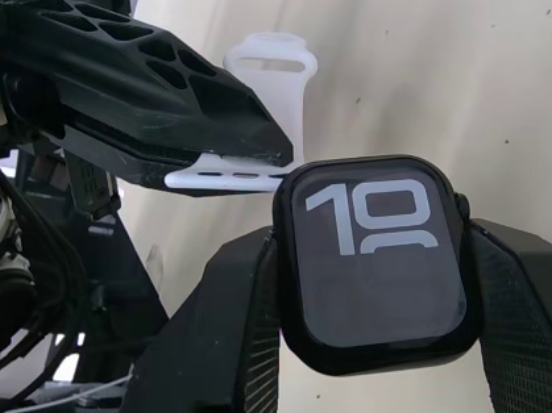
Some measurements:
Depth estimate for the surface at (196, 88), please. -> About 10.8 cm.
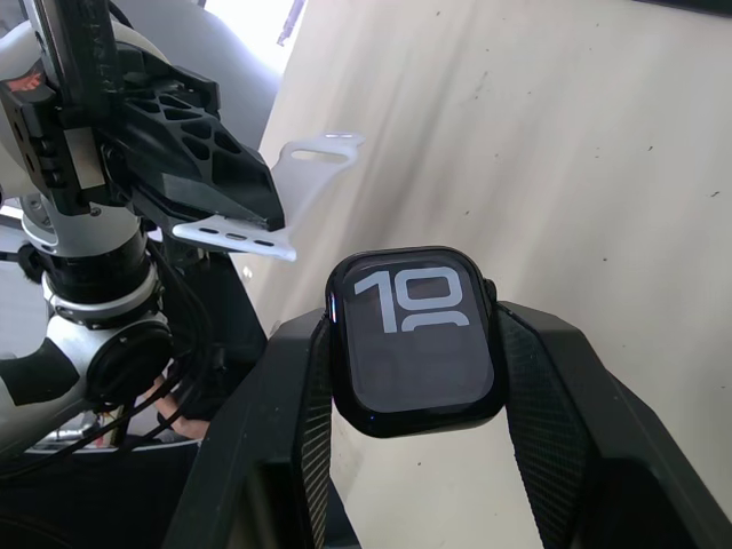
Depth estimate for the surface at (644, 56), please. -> About 15.0 cm.
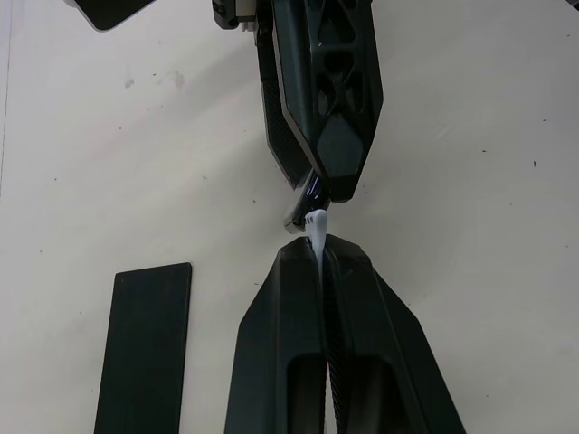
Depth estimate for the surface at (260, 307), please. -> About 7.0 cm.
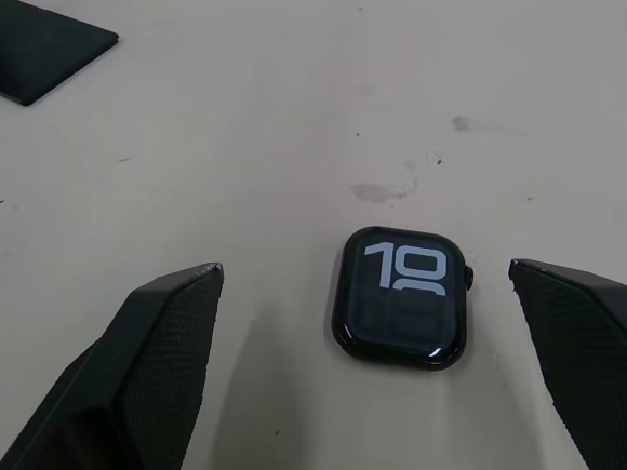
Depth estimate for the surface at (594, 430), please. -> About 7.2 cm.
